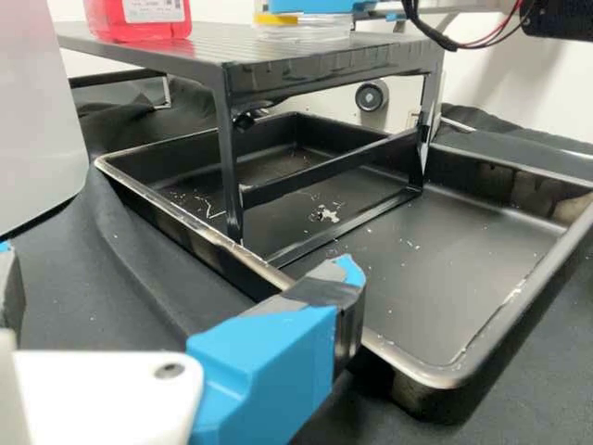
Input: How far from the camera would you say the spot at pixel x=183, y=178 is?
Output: 445 mm
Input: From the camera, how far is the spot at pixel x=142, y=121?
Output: 635 mm
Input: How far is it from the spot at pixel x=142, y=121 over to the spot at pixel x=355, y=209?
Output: 404 mm
